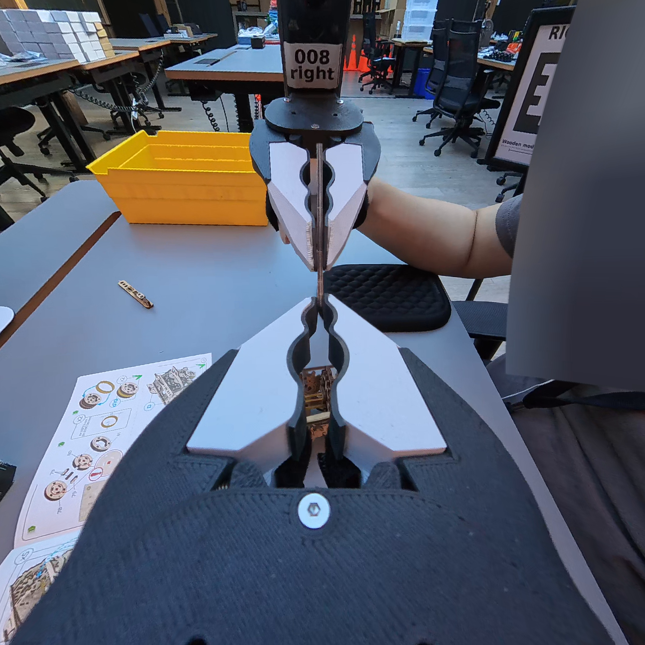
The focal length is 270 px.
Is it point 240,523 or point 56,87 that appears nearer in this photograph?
point 240,523

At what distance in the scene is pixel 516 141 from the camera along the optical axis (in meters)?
0.738

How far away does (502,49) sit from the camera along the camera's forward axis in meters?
2.975

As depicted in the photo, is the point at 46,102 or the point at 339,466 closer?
the point at 339,466

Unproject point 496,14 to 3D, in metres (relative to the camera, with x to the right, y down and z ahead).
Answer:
(3.090, -5.483, 4.819)

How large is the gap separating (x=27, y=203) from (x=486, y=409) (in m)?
3.285

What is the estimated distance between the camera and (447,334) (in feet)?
1.174

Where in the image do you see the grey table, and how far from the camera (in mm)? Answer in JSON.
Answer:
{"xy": [209, 272], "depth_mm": 428}

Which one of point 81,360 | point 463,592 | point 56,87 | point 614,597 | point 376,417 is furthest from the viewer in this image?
point 56,87

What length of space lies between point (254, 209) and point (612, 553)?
1.983 ft

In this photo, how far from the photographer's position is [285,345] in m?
0.097

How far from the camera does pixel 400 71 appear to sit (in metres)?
4.926

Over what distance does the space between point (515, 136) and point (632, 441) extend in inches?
33.12

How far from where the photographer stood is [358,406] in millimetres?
75

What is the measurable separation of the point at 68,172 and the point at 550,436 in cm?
351.5

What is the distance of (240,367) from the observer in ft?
0.290

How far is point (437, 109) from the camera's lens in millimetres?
3013

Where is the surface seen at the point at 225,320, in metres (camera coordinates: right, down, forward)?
(-0.130, -0.002, 0.363)
